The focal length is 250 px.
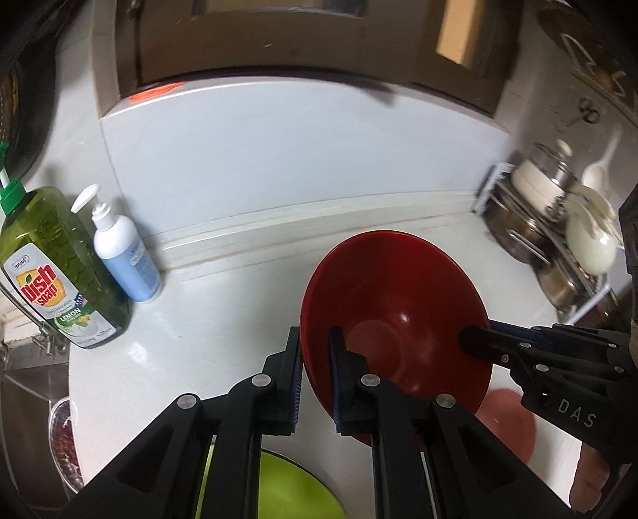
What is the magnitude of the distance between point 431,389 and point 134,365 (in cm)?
32.6

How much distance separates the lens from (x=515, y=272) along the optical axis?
0.430 m

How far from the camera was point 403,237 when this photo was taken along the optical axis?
14.8cm

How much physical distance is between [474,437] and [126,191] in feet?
1.184

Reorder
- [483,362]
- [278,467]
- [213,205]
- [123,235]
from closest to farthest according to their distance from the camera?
[483,362] < [278,467] < [123,235] < [213,205]

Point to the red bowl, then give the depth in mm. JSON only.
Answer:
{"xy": [394, 315], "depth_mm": 167}

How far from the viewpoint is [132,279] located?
0.788ft

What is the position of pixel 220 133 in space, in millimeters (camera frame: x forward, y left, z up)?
(230, 108, 155)

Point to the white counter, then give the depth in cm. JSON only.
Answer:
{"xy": [223, 319], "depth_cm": 29.6}

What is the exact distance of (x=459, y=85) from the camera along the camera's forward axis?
1.058 ft

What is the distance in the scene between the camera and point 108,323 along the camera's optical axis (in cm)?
21.9

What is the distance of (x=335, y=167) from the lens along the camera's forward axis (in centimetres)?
33.1

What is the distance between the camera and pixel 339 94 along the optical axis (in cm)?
24.1

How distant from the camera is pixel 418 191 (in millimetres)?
439

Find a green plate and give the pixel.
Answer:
[290,487]

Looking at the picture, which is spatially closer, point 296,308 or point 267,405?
point 267,405

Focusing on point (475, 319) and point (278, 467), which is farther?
point (278, 467)

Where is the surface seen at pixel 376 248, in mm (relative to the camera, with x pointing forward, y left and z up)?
(150, -37, 14)

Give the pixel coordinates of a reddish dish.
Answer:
[507, 418]

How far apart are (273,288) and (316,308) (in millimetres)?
216

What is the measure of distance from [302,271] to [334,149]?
0.181m
